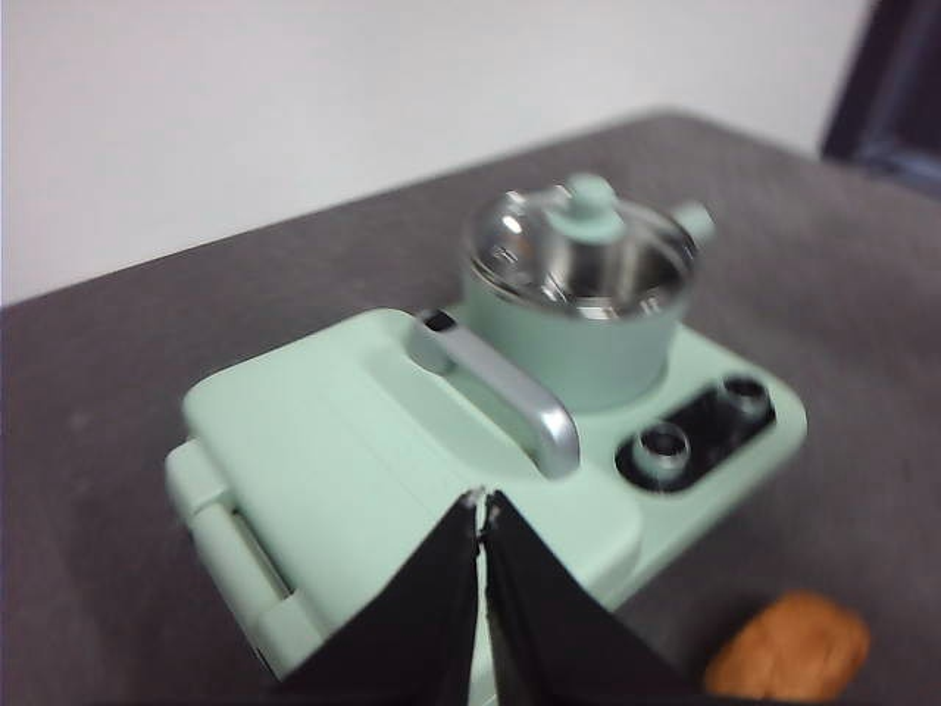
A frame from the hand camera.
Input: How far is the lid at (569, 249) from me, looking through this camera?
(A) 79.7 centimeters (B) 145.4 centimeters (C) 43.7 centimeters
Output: (C) 43.7 centimeters
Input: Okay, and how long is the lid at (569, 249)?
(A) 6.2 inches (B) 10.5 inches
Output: (A) 6.2 inches
